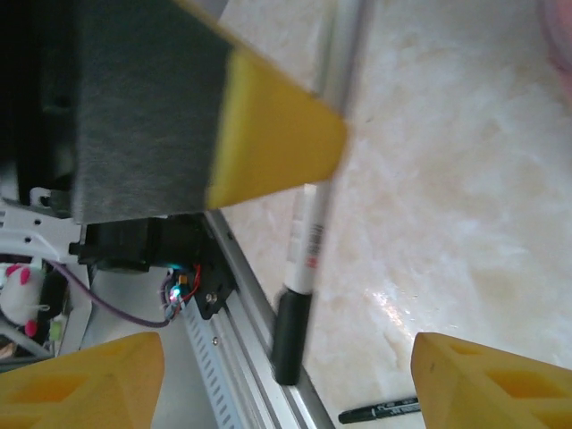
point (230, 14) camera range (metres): 0.526
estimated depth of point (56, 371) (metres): 0.070
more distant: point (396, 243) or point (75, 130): point (396, 243)
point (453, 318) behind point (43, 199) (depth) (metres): 0.135
